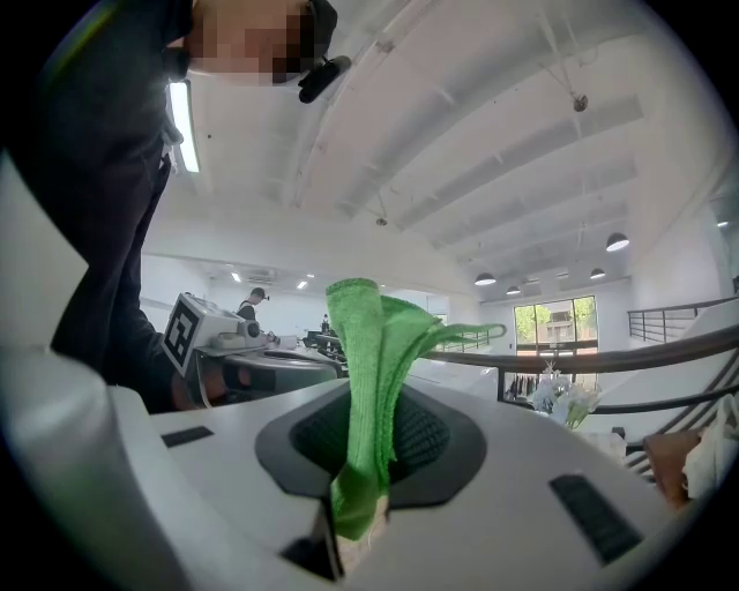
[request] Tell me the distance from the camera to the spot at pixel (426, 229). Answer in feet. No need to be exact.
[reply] 13
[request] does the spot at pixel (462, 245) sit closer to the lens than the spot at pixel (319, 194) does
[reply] No
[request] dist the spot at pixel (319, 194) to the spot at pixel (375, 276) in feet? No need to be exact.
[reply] 6
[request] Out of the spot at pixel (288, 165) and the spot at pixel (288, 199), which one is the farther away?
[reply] spot at pixel (288, 199)
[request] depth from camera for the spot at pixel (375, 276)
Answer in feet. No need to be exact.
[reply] 12
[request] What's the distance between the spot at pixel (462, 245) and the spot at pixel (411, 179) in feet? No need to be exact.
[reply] 9
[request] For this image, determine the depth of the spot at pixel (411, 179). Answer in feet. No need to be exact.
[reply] 9
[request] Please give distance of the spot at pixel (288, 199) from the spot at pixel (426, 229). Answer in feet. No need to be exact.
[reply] 10
